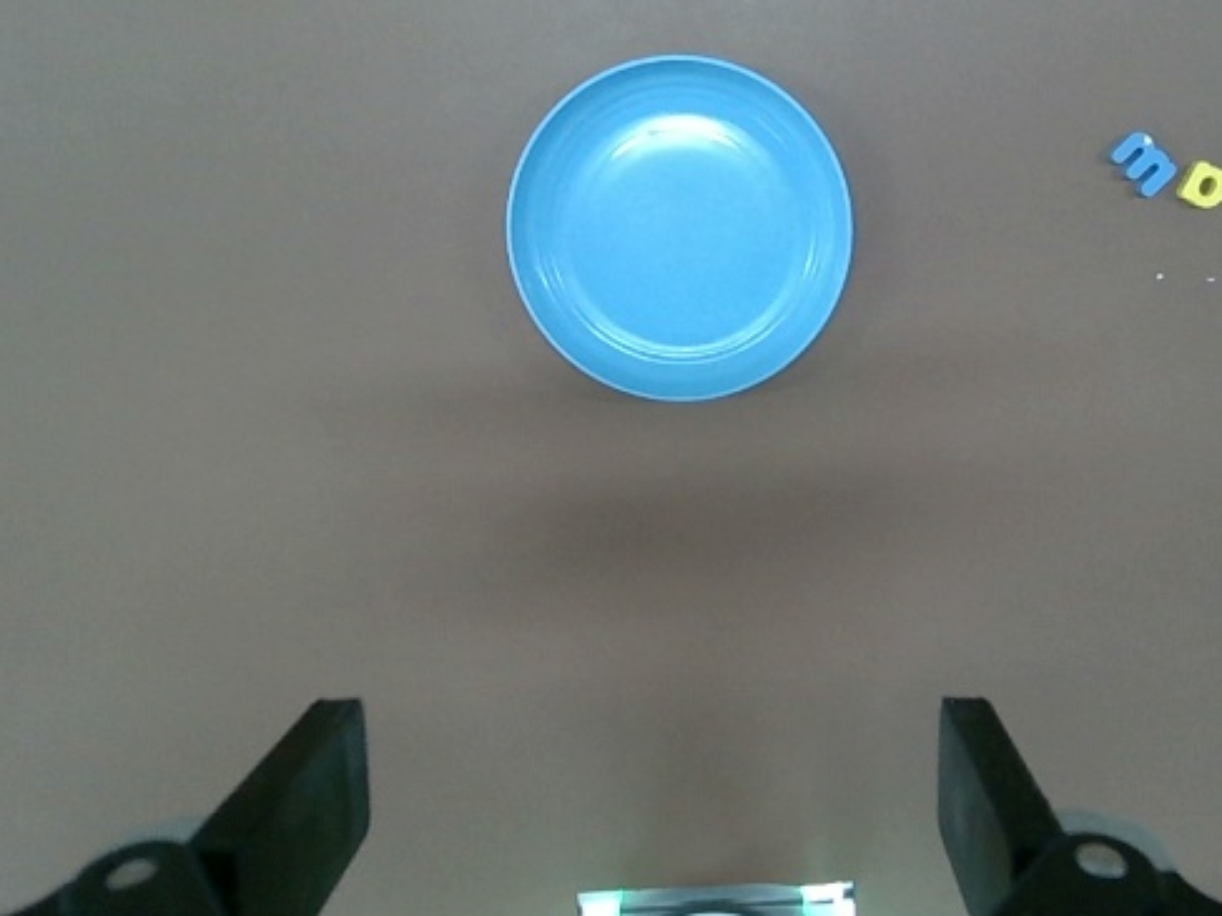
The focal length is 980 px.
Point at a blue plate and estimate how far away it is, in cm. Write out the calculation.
Pixel: (678, 197)
Edges: (680, 56), (680, 400)
Apparent size = 400 - 56 = 344 px
Actual size ≈ 19.7 cm
Depth = focal length × actual size / apparent size = 980 × 19.7 / 344 = 56.1 cm
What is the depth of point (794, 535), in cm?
62.5
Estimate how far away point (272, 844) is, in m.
0.117
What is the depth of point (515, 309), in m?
0.591
